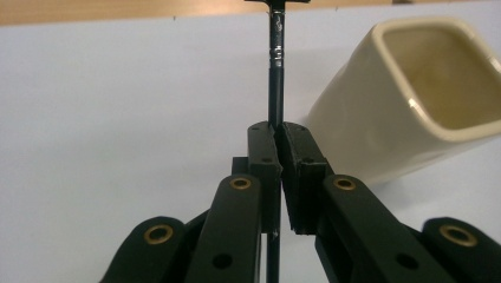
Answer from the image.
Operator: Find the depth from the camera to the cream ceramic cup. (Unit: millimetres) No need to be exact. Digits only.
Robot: 169
